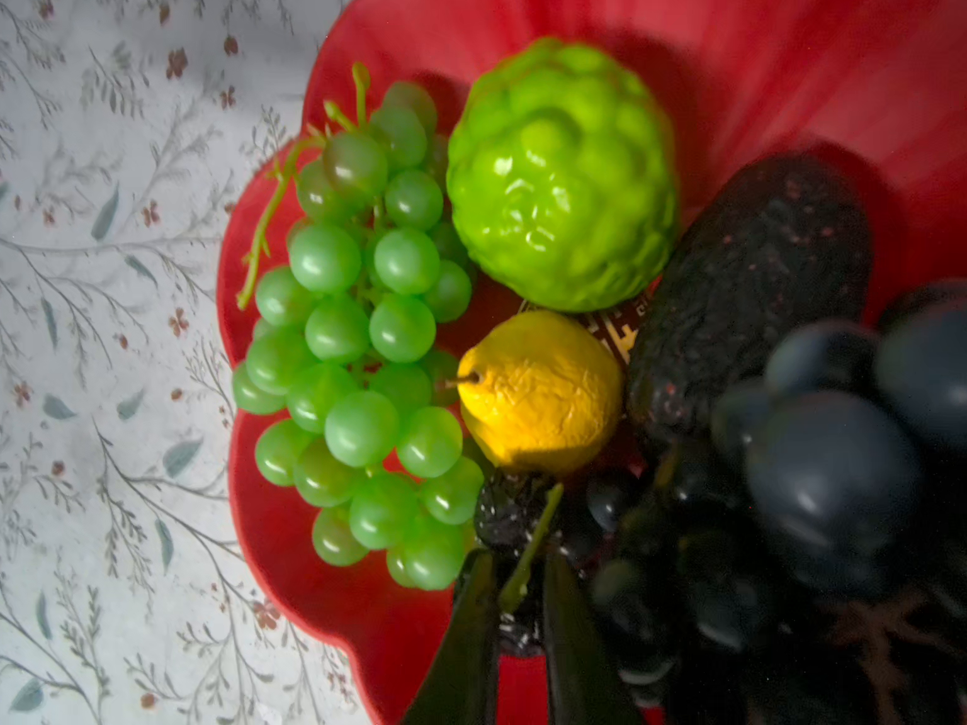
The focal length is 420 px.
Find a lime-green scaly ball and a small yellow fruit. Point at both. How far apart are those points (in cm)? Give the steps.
Lime-green scaly ball: pixel (560, 180), depth ~ 9.9 cm
Small yellow fruit: pixel (539, 390), depth ~ 11.5 cm
Offset across the image ~ 4.8 cm
Depth offset = 11.5 - 9.9 = 1.6 cm
Total distance = sqrt(offset across the image**2 + depth offset**2) = sqrt(4.8**2 + 1.6**2) = 5.1 cm
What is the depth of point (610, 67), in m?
0.103
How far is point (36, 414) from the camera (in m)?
0.256
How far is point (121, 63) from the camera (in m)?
0.249
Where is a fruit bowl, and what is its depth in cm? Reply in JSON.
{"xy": [925, 75], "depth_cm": 10.9}
